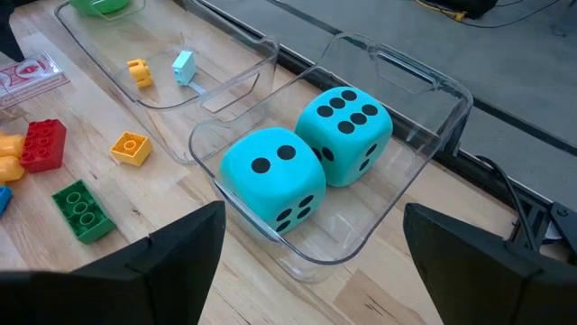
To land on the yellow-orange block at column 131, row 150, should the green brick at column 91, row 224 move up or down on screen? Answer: Up.
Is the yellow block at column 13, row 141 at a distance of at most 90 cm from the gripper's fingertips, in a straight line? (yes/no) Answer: Yes.
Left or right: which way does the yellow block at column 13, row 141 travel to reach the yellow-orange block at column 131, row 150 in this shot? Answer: Right.
